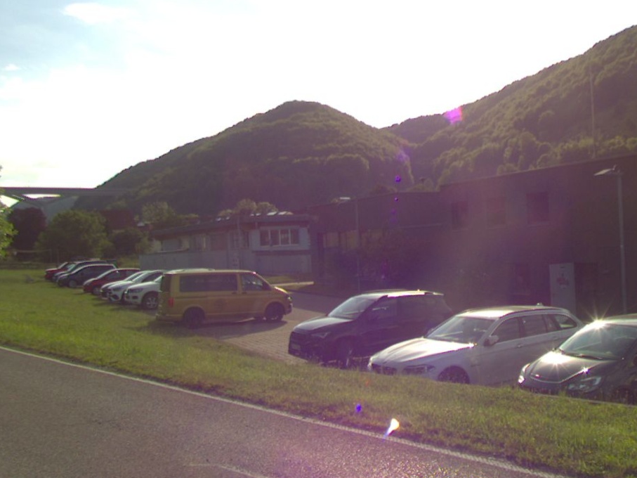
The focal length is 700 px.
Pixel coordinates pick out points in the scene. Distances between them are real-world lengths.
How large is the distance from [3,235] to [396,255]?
2063cm

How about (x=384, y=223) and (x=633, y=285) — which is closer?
(x=633, y=285)

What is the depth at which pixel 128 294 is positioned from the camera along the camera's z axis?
32.9m

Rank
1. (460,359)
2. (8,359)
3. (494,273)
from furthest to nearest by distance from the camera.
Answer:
(494,273) > (460,359) > (8,359)

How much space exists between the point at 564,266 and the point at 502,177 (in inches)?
200

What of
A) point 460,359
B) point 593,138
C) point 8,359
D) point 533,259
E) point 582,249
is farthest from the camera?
point 593,138

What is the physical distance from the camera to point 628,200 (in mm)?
23321

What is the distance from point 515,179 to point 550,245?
3.18 metres

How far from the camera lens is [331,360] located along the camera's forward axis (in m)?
16.1

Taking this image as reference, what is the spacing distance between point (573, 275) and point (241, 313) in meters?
12.3

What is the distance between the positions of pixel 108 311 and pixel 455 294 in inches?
613

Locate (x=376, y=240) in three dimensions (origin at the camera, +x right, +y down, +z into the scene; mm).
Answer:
(2948, 95, 34799)

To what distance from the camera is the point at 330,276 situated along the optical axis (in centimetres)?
3844

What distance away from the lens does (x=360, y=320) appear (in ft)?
53.2

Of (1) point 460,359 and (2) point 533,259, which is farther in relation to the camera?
(2) point 533,259

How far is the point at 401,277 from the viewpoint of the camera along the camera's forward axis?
33074 millimetres

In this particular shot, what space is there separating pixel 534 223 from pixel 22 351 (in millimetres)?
21329

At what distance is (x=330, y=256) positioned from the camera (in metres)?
39.2

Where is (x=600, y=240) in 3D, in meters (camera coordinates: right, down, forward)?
(10.20, 0.06, 24.45)

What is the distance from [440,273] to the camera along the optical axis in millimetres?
33286

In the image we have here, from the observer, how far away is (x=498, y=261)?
29623 mm

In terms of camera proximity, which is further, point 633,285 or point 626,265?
point 633,285

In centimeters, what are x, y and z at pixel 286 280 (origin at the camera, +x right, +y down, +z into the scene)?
(-220, 293, 5139)
